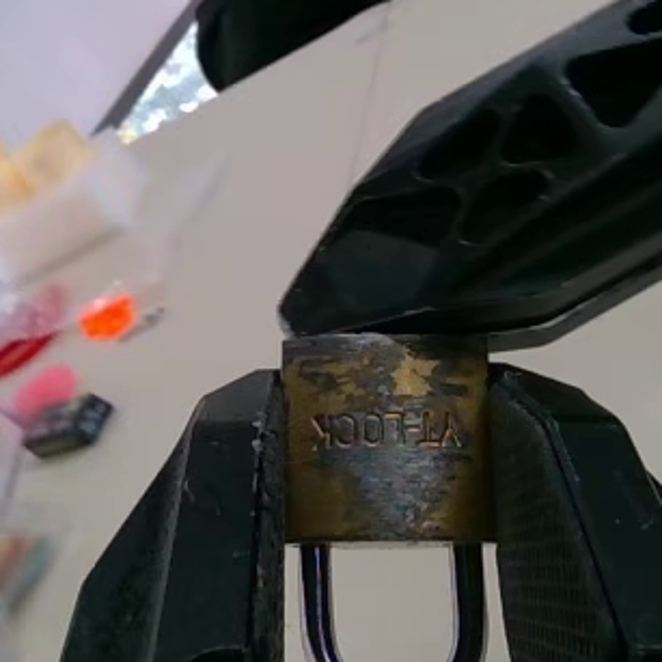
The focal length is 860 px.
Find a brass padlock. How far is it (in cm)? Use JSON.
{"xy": [384, 410], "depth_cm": 9.4}
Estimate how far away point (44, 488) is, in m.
0.410
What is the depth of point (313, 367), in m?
0.095
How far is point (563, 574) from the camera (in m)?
0.068
